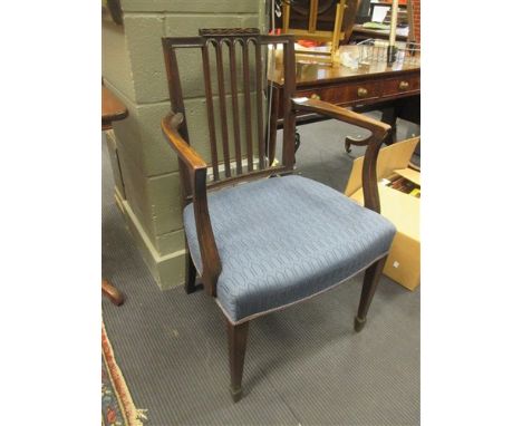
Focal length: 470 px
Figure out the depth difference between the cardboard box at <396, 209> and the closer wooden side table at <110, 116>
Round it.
17in
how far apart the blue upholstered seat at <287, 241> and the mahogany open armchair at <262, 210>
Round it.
6in
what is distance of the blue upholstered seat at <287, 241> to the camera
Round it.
42in
